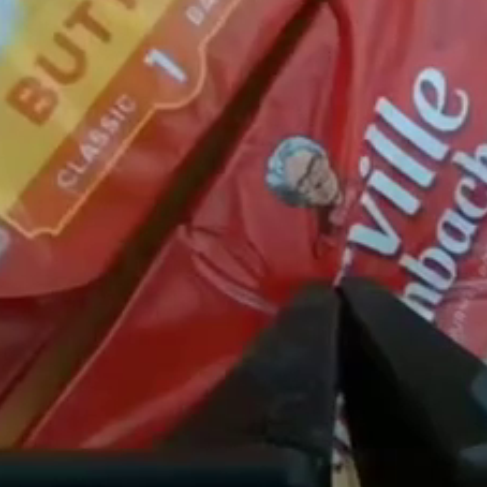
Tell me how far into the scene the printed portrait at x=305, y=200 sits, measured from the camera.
about 108mm
